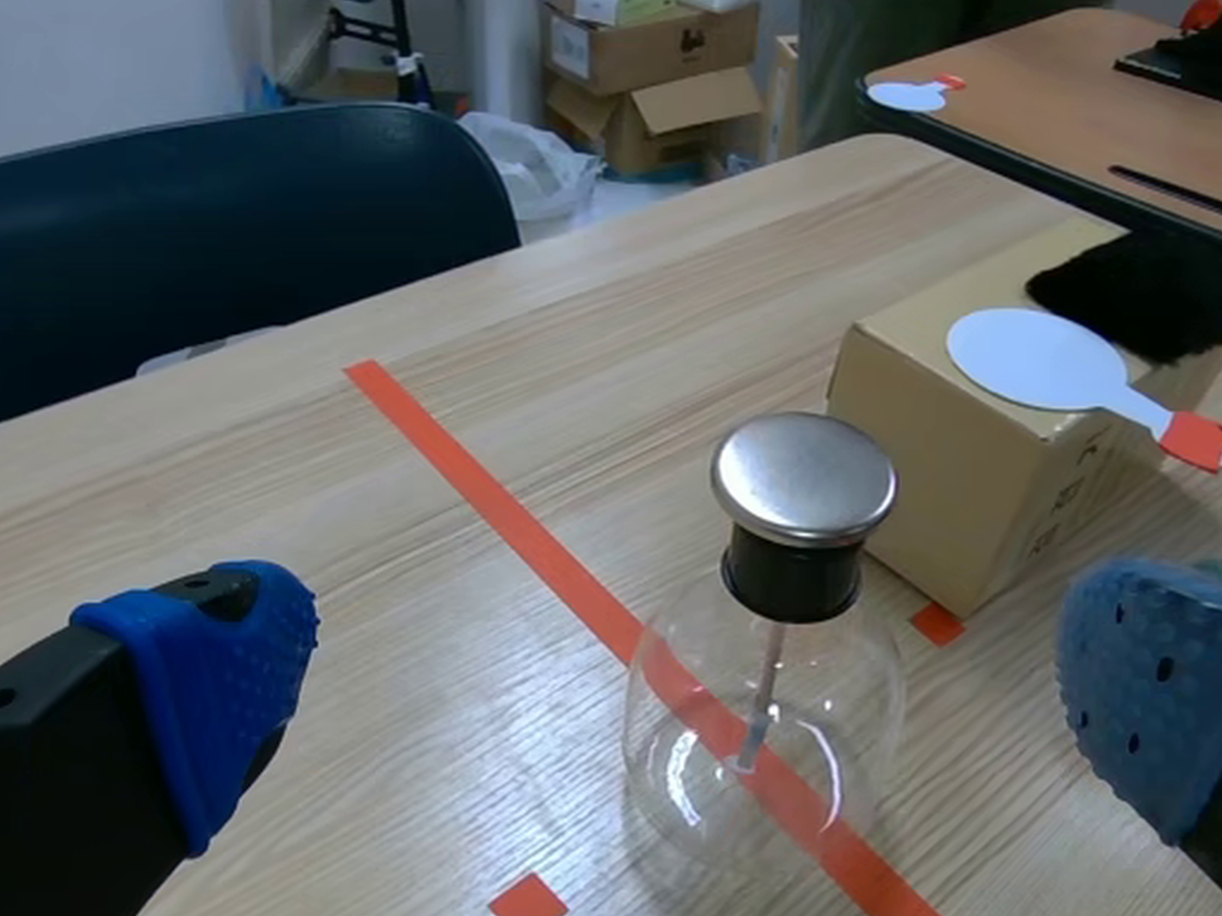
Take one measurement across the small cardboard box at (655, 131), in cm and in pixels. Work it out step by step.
Actual size ≈ 17.5 cm
Edges: (652, 88), (658, 169)
Apparent size = √((658 − 652)² + (169 − 88)²) = 81 px
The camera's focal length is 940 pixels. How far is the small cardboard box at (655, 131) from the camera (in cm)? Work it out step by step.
Distance from the camera = focal length × actual size ÷ apparent size = 940 × 17.5 ÷ 81 = 203.1 cm
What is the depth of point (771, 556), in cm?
24.3
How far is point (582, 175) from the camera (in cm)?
210.4
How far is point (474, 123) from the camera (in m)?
2.096
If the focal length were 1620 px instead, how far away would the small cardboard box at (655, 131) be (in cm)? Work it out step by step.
Distance from the camera = focal length × actual size ÷ apparent size = 1620 × 17.5 ÷ 81 = 350.0 cm
